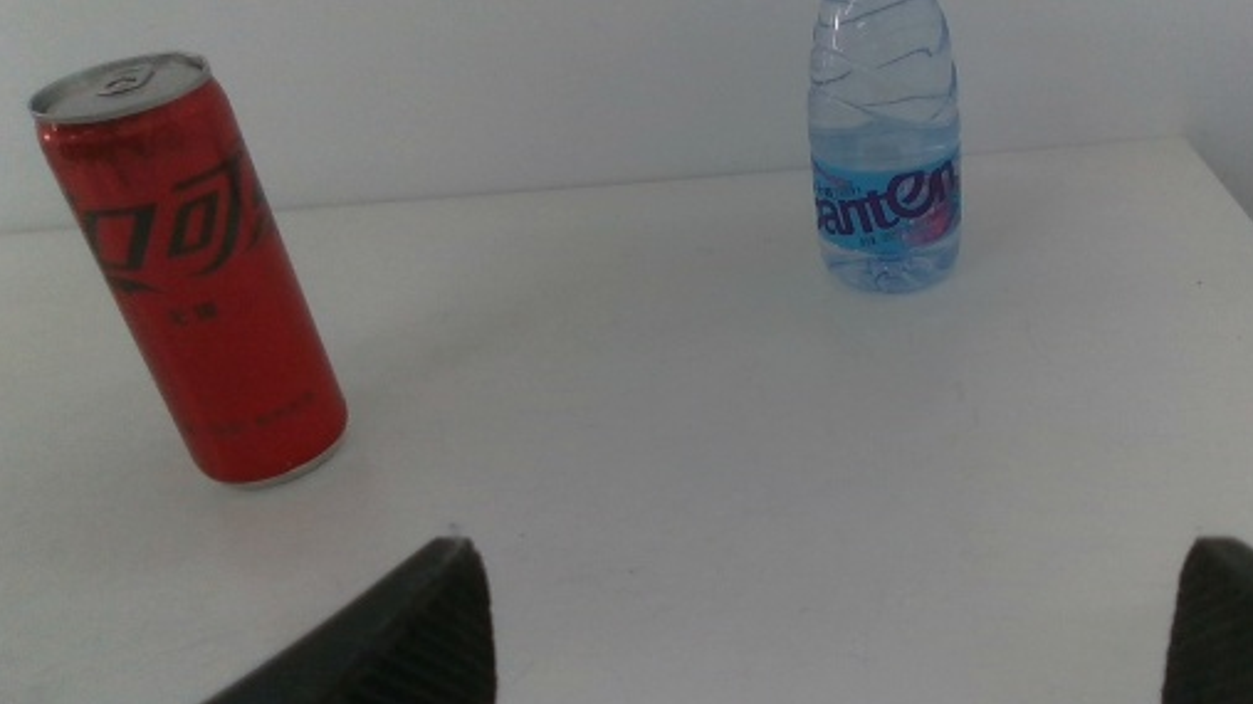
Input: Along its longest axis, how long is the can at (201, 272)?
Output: approx. 0.154 meters
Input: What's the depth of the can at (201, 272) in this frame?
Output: approx. 0.367 meters
